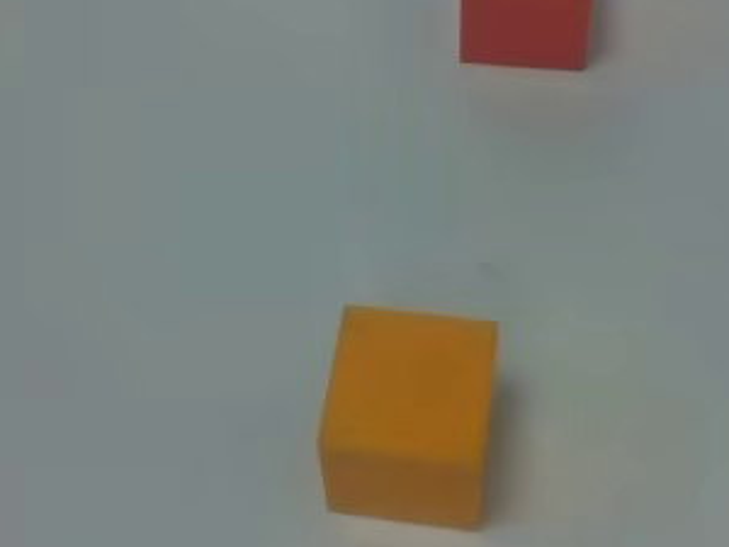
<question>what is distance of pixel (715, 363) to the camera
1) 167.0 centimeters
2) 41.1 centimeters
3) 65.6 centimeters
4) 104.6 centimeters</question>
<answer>2</answer>
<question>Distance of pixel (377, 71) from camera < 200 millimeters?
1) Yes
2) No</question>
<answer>2</answer>
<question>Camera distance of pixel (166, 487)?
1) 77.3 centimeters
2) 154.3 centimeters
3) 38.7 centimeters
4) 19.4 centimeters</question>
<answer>3</answer>
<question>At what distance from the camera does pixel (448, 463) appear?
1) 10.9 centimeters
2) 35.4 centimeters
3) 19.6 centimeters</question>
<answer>2</answer>
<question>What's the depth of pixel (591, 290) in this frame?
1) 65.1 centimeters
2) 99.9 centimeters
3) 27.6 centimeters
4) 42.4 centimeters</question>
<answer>4</answer>
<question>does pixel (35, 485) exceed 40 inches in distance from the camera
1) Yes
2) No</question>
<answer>2</answer>
